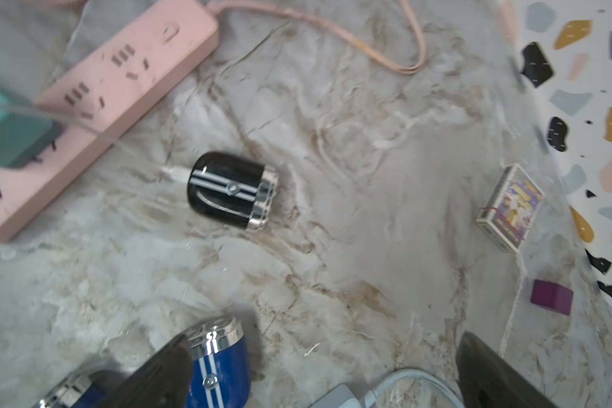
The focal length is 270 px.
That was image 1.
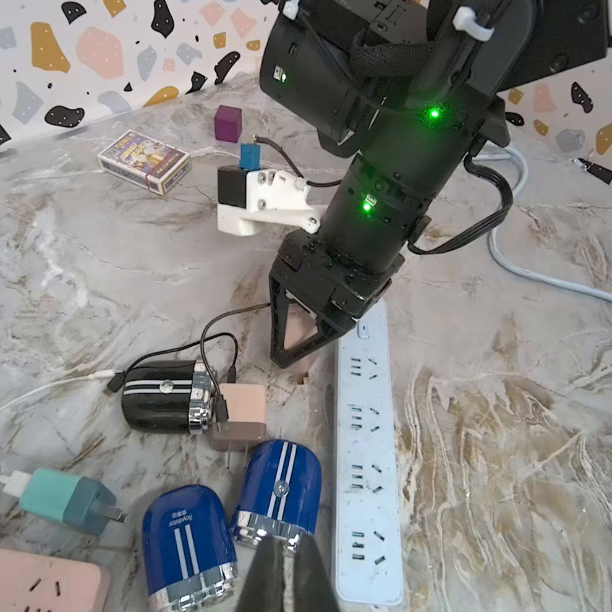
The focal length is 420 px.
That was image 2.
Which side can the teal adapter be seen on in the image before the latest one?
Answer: Left
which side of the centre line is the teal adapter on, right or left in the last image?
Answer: Left
